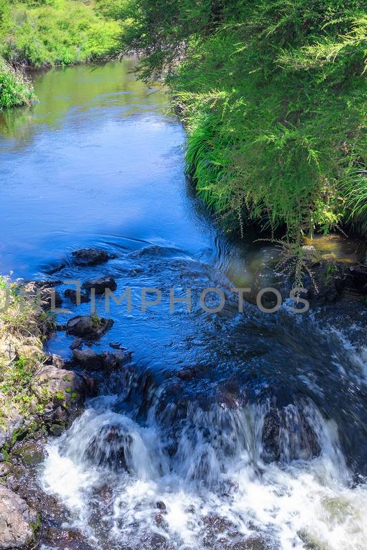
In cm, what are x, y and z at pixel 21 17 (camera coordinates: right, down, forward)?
(-1043, -1644, 3870)

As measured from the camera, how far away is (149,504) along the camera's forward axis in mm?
7496

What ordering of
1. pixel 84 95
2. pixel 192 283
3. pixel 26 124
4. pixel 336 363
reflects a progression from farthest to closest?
pixel 84 95 → pixel 26 124 → pixel 192 283 → pixel 336 363

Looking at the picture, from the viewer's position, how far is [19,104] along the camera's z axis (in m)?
29.7

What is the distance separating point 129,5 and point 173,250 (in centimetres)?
731

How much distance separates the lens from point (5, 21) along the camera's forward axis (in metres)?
33.9

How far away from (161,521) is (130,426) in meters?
1.58

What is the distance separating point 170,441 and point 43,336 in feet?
9.94

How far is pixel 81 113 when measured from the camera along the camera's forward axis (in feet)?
91.5

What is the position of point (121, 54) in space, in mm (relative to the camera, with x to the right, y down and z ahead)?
(-1812, -6336, 17570)

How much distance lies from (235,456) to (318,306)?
12.3 ft

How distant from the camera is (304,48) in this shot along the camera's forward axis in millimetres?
8803

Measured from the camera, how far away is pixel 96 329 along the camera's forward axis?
10466 mm

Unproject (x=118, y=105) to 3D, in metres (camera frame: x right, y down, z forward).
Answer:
(-3.15, -8.11, 29.14)

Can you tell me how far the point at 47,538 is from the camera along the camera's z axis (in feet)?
22.6

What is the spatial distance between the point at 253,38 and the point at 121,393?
20.8ft

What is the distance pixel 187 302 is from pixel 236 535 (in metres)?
5.25

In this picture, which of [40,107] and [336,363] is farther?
[40,107]

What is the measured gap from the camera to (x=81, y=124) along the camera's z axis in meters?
25.7

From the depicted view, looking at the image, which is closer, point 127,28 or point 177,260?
point 177,260

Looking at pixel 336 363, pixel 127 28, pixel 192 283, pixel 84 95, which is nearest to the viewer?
pixel 336 363

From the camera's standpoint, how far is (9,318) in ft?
31.6

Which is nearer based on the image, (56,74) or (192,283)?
(192,283)
